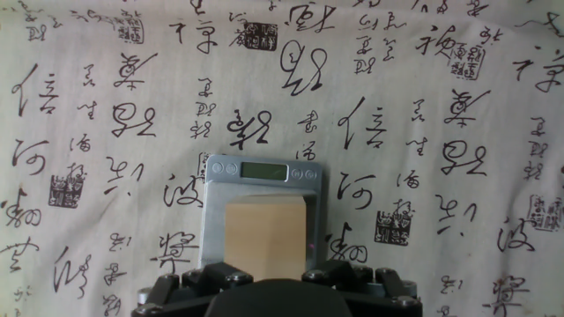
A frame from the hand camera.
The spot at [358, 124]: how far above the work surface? It's 0.0 centimetres up.
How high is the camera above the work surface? The camera is at 36.7 centimetres.
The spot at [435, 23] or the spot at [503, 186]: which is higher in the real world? It's the spot at [435, 23].
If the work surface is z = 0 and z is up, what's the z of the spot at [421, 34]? Its height is 1.7 centimetres.
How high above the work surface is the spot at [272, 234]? Its height is 7.4 centimetres.
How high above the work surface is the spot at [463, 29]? Its height is 2.0 centimetres.
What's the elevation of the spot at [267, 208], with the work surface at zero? Its height is 7.3 centimetres.
